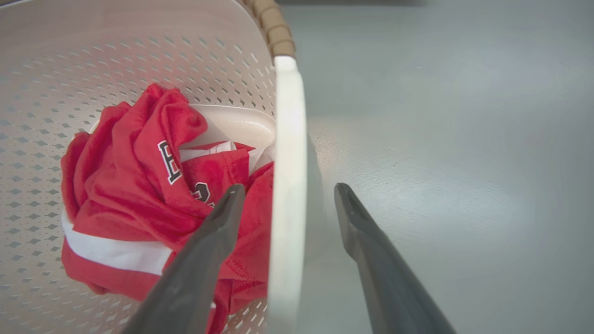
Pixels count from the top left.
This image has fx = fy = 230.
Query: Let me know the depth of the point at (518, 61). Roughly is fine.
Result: 21 centimeters
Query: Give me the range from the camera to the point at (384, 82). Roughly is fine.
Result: 22 centimeters
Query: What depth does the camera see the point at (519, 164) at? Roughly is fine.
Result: 20 centimeters
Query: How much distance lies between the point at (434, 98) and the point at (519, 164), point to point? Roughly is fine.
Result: 10 centimeters
